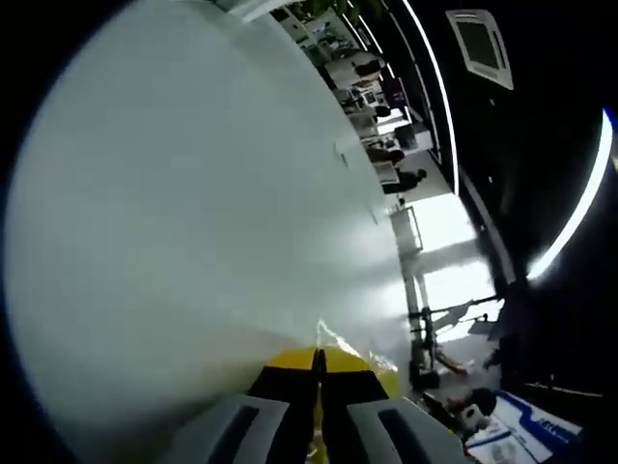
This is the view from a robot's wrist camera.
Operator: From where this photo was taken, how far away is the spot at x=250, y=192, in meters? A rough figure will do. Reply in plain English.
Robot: The spot at x=250, y=192 appears at a camera distance of 0.15 m.
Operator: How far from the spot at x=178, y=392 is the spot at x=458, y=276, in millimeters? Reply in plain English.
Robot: The spot at x=178, y=392 lies at a distance from the spot at x=458, y=276 of about 5157 mm.
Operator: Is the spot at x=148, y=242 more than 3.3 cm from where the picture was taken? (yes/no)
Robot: yes
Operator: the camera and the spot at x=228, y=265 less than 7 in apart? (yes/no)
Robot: yes
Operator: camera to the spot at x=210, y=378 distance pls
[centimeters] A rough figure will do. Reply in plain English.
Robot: The z-distance from the camera to the spot at x=210, y=378 is 8 cm.
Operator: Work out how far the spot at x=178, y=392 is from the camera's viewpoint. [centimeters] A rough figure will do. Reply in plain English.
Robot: The spot at x=178, y=392 sits 6 cm from the camera.
